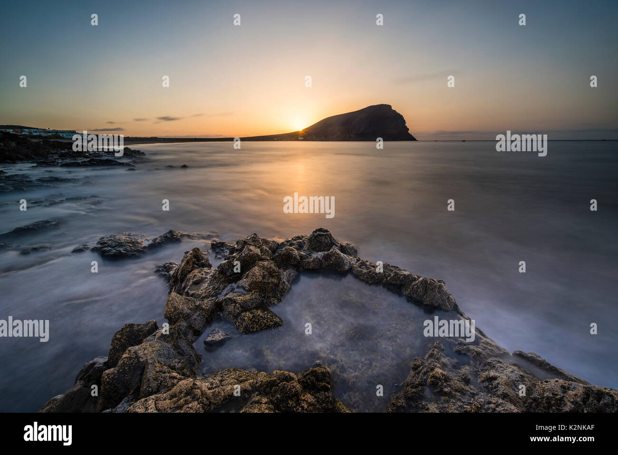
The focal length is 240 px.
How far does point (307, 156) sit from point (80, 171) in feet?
120

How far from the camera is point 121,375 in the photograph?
2701mm

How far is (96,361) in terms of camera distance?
3.48 metres

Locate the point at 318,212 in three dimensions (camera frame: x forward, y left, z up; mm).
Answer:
(12188, -465, 740)

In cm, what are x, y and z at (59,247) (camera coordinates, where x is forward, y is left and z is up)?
(790, 813, -67)

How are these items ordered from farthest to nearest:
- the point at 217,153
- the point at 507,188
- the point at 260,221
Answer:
the point at 217,153 > the point at 507,188 > the point at 260,221

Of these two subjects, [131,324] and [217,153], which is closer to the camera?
[131,324]

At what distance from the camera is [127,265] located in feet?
21.7

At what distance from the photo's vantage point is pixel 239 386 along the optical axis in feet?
8.26

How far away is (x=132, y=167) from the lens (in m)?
28.9

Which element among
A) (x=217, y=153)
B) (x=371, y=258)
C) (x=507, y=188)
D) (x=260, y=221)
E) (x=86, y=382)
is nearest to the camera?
(x=86, y=382)

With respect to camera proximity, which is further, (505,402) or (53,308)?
(53,308)

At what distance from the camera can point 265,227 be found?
33.7 feet

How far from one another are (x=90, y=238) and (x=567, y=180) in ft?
97.7

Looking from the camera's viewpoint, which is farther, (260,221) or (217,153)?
(217,153)

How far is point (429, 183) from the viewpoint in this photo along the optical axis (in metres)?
19.5

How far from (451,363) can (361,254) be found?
470 cm

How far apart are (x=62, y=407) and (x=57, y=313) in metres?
3.19

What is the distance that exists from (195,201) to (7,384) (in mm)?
11965

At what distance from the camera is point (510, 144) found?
7200cm

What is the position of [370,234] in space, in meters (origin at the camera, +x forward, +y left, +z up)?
(9.23, -2.34, -0.27)

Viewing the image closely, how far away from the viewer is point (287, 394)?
2.41 metres

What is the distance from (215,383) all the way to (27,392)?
3.33 metres
